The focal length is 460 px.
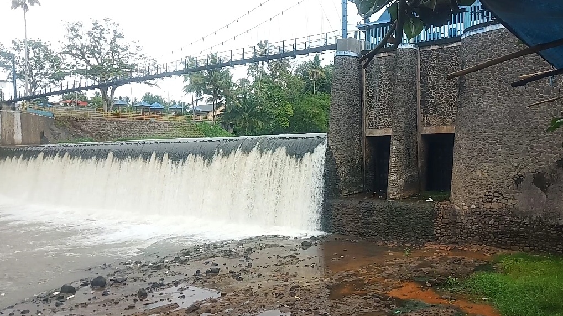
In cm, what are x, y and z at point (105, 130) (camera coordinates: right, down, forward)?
(-972, -153, 2511)

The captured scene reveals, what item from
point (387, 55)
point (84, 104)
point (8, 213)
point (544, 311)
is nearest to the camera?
point (544, 311)

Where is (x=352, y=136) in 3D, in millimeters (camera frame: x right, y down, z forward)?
(1603, -487, 10328)

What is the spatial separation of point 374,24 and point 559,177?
17.7 ft

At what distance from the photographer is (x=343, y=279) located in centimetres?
660

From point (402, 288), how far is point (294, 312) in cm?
157

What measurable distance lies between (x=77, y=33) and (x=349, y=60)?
2559cm

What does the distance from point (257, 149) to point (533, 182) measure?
6.11 metres

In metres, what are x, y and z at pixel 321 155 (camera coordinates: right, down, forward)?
(0.90, -0.06, 10.23)

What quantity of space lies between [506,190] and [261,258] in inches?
166

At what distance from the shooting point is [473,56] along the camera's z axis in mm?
8263

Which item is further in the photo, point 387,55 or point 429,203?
point 387,55

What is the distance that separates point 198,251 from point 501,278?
5.21 meters

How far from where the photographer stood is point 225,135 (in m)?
25.3

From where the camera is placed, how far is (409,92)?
382 inches

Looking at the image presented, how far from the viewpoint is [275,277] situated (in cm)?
686

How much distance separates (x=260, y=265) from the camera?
7.51 m

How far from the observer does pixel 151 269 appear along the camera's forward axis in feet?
25.1

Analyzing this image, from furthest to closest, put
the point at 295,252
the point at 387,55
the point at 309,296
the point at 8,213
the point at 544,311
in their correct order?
the point at 8,213 > the point at 387,55 > the point at 295,252 > the point at 309,296 > the point at 544,311

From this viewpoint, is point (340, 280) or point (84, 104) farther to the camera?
point (84, 104)

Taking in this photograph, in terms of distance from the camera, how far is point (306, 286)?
249 inches

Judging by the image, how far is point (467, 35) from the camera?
27.7 feet

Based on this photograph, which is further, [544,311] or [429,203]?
[429,203]
